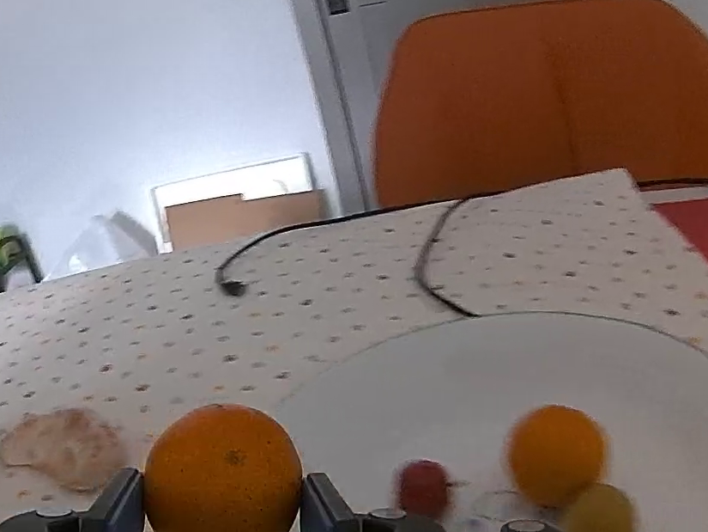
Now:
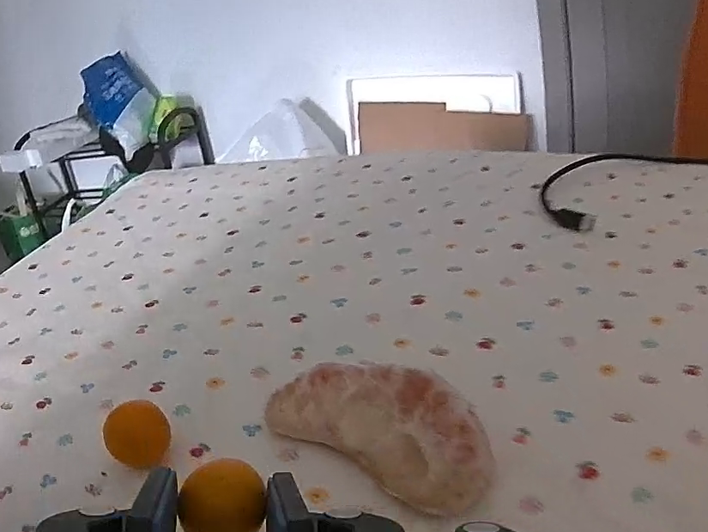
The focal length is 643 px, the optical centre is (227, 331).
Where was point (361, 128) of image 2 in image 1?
[170, 230]
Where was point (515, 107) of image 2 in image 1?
[306, 185]
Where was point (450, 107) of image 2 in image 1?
[247, 196]
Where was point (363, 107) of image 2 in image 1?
[170, 211]
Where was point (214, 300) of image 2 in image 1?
out of view
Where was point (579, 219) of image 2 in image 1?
[238, 287]
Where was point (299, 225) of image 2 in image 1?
[46, 331]
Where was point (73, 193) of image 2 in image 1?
out of view
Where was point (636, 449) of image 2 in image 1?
hidden
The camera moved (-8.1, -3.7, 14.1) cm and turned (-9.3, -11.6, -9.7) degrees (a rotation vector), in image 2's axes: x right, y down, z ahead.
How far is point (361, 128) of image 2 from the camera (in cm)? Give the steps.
Match in image 1: (170, 230)
Lens distortion: too large to triangulate
Estimated depth ≈ 164.0 cm
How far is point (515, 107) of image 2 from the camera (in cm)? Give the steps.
Match in image 1: (306, 185)
Lens distortion: too large to triangulate
Estimated depth ≈ 144.8 cm
